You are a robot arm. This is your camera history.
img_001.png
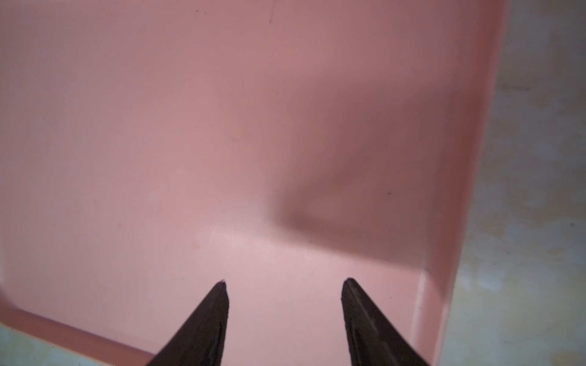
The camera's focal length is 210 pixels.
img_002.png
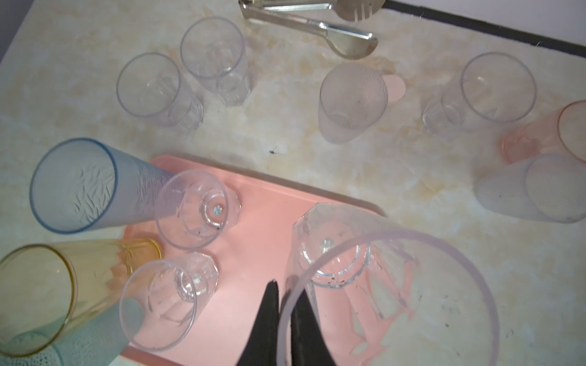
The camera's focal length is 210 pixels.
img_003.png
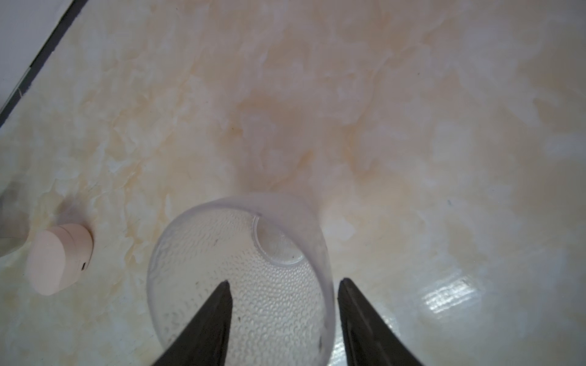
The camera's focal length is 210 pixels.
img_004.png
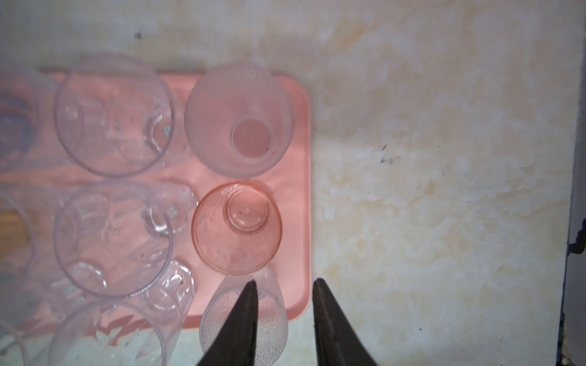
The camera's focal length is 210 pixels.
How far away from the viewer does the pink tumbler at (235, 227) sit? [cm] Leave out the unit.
24.7

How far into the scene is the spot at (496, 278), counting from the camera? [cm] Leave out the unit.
27.5

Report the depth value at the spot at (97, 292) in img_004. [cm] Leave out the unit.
23.9

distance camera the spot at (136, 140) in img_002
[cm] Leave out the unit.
34.5

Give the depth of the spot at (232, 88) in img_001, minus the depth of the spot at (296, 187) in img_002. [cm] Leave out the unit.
-19.4

